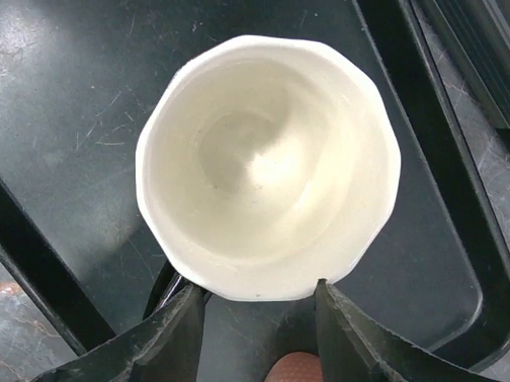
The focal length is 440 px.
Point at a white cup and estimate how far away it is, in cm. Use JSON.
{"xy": [269, 161], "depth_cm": 17.2}
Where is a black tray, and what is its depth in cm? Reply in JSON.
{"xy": [13, 85], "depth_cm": 21.7}
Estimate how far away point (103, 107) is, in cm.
22.7
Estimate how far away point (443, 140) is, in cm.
24.4
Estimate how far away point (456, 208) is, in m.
0.267
